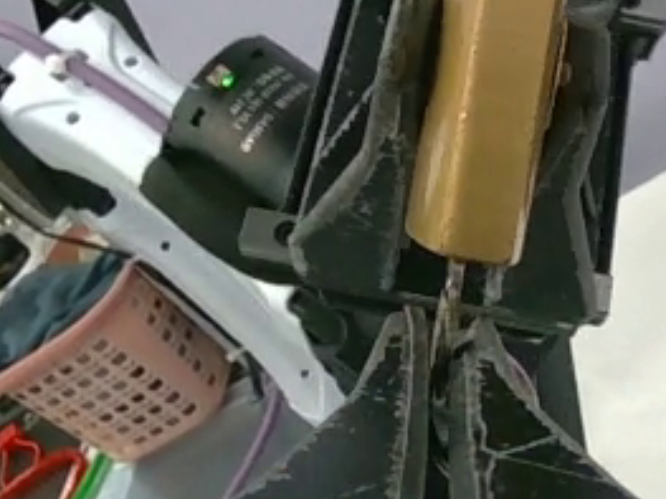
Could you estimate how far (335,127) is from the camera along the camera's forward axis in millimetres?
207

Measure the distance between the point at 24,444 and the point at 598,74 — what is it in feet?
4.25

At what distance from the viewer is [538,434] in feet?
0.32

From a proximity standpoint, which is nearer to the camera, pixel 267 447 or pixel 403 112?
pixel 403 112

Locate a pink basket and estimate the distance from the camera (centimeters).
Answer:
(127,358), 95.7 centimeters

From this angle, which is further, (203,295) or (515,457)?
(203,295)

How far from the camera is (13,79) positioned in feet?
1.45

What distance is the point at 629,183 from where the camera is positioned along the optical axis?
34.49 inches

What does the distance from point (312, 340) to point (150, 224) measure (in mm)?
185

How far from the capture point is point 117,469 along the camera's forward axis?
3.545 feet

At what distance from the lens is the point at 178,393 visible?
3.264 feet

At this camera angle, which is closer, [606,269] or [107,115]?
[606,269]

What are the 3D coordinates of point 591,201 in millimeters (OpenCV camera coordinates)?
(50, -9, 188)

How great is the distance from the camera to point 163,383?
0.98 m

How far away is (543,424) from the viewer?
99mm

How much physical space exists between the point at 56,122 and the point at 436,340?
330mm

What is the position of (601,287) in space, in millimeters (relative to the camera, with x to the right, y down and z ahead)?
(53, 8, 191)

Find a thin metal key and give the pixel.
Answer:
(449,302)
